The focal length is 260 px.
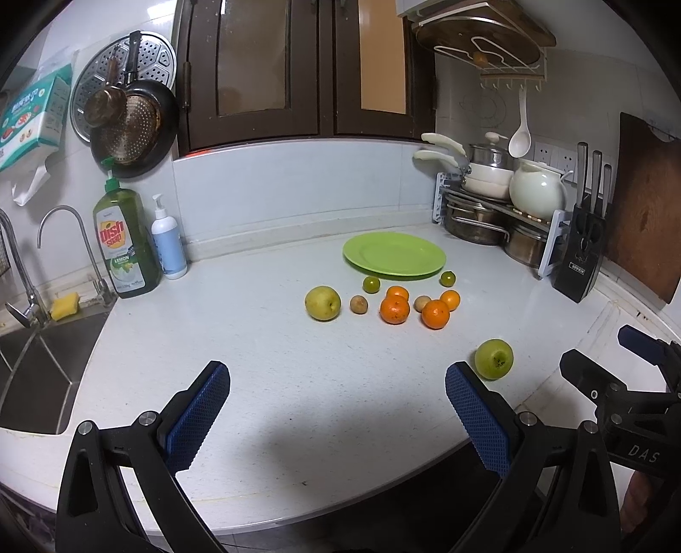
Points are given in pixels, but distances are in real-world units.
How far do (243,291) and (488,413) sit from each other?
0.446 meters

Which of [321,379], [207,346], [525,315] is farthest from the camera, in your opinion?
[525,315]

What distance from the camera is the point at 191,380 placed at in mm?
276

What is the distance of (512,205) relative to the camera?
1.786ft

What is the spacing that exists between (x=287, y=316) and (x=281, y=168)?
373mm

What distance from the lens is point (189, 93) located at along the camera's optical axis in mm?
415

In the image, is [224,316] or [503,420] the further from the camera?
[224,316]

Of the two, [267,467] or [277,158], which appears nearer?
[267,467]

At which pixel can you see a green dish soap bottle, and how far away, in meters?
(124, 243), 0.377 meters

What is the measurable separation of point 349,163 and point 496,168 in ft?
1.304

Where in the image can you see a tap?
(90, 247)

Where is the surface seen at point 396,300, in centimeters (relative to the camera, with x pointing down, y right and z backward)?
(1.7, 8.4, -36.5)

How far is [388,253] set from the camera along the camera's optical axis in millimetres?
572

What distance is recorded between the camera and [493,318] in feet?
1.230

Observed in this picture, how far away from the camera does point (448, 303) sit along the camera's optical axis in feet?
1.256

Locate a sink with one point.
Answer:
[38, 366]

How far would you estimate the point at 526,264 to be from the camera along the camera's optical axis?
21.51 inches

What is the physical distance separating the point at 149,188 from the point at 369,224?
57.9 centimetres

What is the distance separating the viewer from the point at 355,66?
1.737 ft

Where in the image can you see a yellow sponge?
(64, 304)

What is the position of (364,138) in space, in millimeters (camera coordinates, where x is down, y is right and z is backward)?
(-428, 75, -656)

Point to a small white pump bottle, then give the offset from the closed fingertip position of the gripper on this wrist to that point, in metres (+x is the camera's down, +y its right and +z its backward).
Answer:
[168,238], offset (-0.139, -0.346, -0.316)
